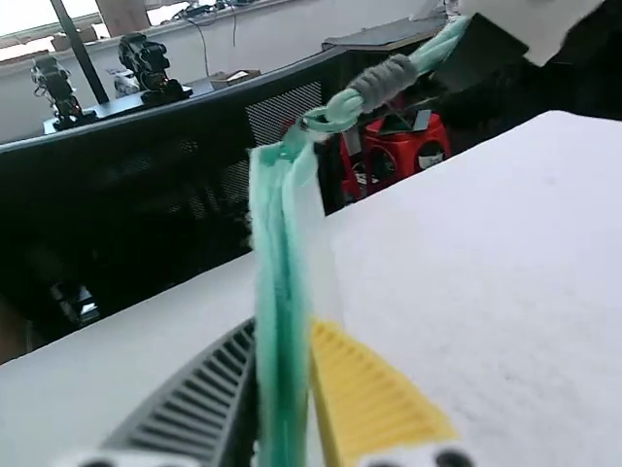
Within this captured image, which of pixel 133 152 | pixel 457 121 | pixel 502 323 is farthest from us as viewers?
pixel 457 121

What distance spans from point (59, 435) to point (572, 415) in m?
0.383

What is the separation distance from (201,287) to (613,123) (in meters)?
0.618

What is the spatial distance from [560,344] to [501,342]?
4.0cm

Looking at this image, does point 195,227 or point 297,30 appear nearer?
point 195,227

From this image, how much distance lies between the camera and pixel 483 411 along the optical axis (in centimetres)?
29.4

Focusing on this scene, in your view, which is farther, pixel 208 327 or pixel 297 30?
pixel 297 30

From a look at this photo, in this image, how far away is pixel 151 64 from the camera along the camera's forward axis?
1.078 m

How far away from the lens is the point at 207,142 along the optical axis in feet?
1.856

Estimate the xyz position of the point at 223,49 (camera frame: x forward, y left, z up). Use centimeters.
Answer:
(201.7, 40.5, 84.9)

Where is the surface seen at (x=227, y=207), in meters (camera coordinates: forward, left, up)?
(0.652, 0.124, 0.040)

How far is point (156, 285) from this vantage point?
2.202 feet

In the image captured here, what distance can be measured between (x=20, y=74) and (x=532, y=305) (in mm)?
1883

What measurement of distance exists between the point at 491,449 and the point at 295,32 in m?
2.209

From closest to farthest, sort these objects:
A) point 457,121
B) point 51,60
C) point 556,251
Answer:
point 556,251, point 51,60, point 457,121

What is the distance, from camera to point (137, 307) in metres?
0.493

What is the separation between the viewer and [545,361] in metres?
0.317

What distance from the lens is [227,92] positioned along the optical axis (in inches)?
20.38

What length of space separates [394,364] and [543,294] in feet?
0.477

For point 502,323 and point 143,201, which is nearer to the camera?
point 502,323

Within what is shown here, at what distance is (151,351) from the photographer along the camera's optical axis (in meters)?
0.424

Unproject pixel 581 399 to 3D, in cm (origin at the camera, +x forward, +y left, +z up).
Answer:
(28.5, -17.6, -10.7)

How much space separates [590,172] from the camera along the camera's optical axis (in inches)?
20.83
